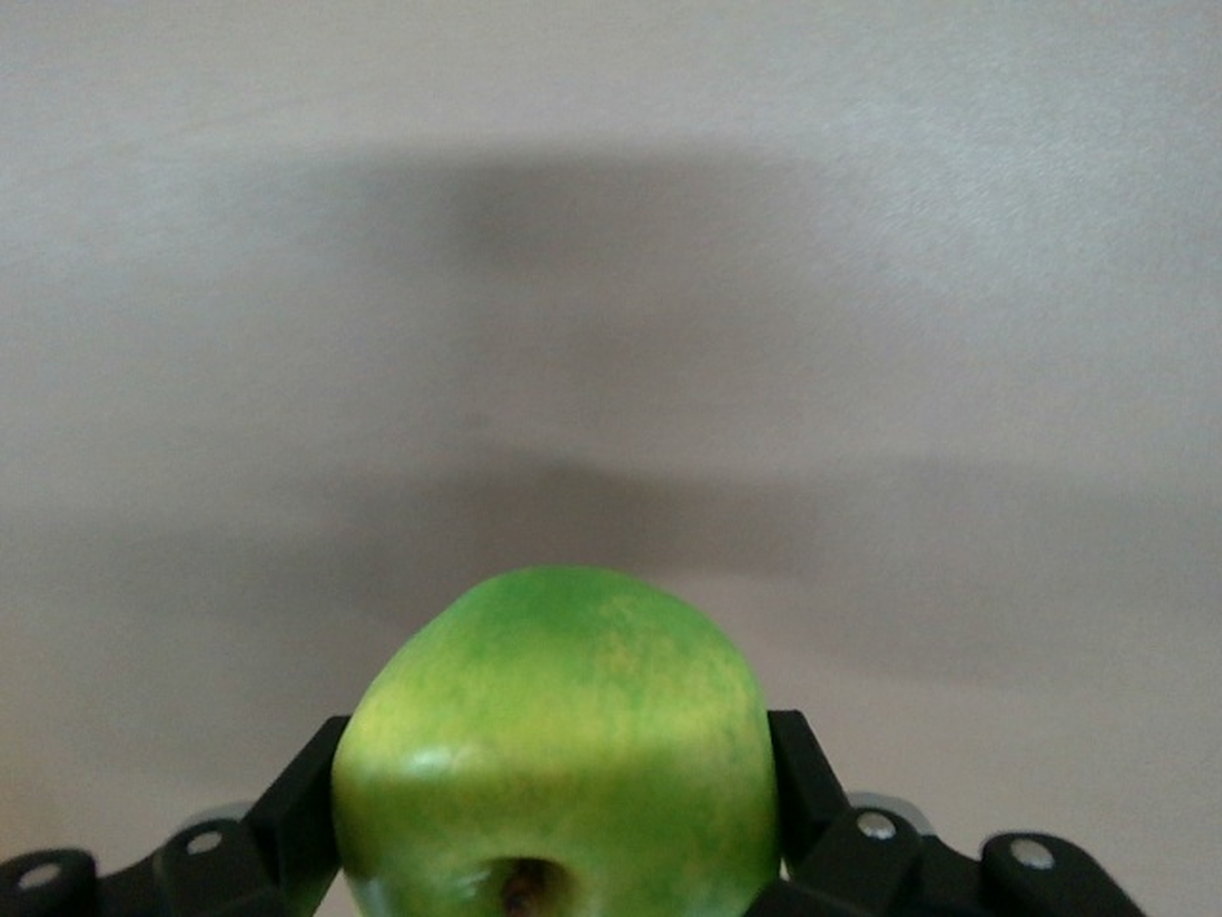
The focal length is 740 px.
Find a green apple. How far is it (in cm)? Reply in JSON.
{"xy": [558, 755], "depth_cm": 11.2}
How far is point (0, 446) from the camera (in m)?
0.276
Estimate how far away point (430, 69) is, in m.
0.211
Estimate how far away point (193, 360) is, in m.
0.252
